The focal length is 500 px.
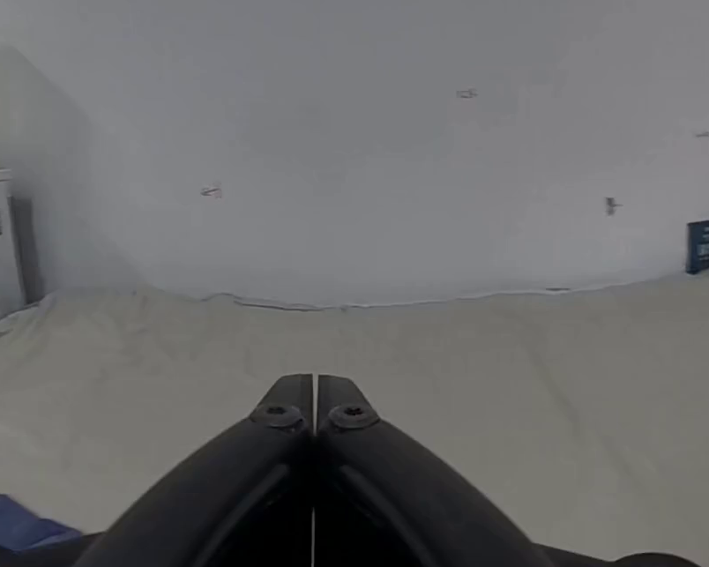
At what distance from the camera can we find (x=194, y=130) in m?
1.19

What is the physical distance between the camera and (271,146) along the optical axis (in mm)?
1174

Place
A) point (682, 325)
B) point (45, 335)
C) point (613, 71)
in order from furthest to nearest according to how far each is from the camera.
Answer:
point (613, 71), point (45, 335), point (682, 325)

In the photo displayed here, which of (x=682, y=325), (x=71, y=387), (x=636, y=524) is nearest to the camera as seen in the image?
(x=636, y=524)

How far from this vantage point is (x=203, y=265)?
1.28 m

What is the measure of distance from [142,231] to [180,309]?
33.3 cm

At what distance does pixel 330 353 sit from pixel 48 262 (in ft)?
3.36

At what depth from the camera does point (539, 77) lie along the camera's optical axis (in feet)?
3.45

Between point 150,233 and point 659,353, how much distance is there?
1.20m

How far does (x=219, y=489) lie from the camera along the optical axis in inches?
2.94

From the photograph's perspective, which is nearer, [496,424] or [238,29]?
[496,424]

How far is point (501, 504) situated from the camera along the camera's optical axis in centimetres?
47.3

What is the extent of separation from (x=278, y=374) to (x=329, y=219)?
0.51 metres

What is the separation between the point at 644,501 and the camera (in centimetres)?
43.4

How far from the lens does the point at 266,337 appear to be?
94.7cm

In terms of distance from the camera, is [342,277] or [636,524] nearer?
[636,524]

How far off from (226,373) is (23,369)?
35.8 centimetres

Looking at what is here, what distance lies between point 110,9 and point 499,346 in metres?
1.27

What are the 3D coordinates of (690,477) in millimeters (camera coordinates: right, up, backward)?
(352, -228, -447)

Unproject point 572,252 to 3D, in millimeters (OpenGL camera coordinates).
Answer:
(528, 55, -1156)

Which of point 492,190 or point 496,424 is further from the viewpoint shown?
point 492,190

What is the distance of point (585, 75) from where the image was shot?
1038 millimetres

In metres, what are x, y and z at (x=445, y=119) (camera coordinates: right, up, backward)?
(0.216, 0.372, -1.106)
